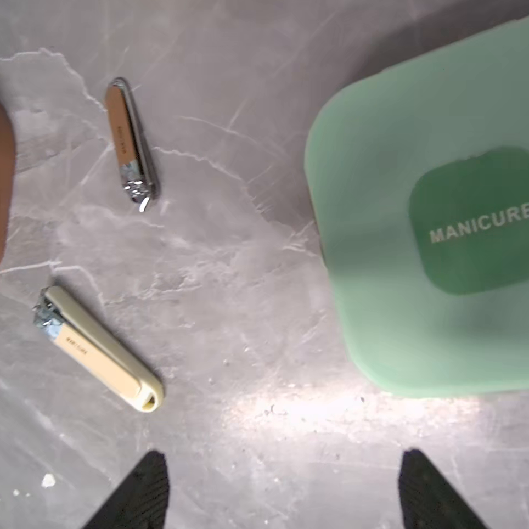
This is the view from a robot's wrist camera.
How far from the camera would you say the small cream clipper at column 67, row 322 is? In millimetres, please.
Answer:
It's 200mm away.
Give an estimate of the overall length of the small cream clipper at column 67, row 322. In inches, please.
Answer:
It's about 3.4in long.
